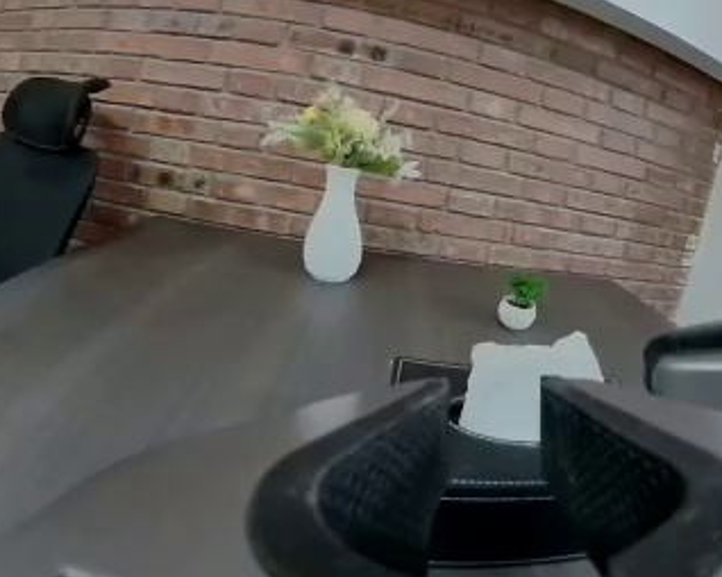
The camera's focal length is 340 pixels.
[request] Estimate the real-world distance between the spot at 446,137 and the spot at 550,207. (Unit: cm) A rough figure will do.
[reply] 32 cm
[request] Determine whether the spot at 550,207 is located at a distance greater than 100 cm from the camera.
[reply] no
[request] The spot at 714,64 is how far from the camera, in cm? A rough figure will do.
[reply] 42 cm
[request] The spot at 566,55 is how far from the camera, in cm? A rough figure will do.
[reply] 59 cm
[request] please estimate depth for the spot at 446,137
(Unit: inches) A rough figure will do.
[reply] 28 in
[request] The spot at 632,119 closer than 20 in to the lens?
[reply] no
